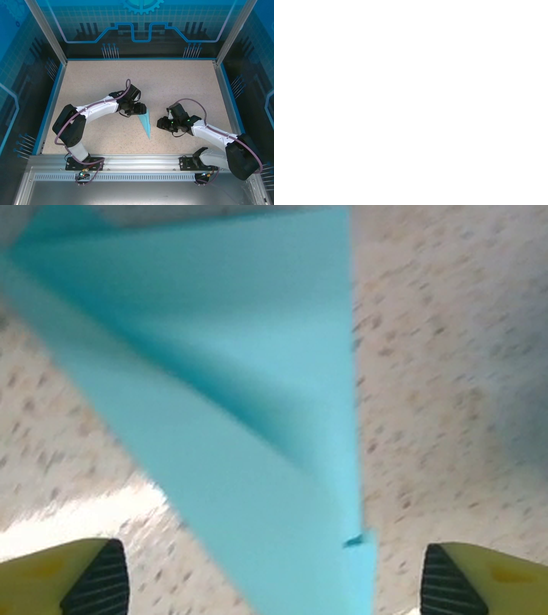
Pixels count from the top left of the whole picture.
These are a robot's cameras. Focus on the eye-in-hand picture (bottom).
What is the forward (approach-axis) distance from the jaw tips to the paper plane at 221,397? 6.6cm.
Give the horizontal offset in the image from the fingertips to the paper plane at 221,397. Maybe 1.4cm to the left.
